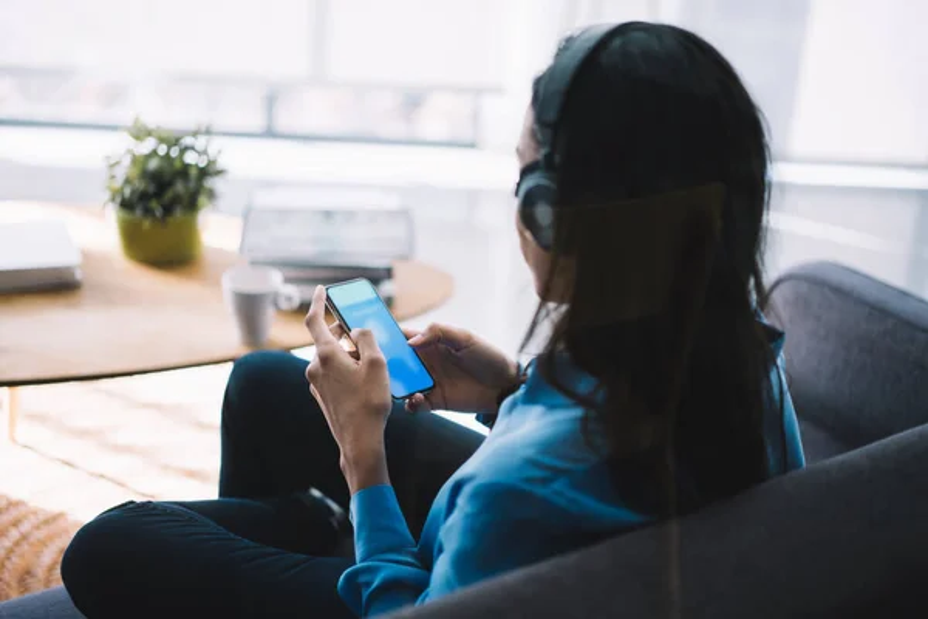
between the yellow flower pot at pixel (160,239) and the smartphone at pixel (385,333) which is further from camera The yellow flower pot.
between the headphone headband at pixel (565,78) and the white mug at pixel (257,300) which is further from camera The white mug.
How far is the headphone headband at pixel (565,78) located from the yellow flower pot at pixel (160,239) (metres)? 1.001 m.
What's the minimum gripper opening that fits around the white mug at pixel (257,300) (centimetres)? 9.0 cm.
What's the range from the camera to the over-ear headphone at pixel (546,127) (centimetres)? 122.6 cm.
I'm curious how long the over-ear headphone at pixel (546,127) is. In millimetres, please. 176 mm.
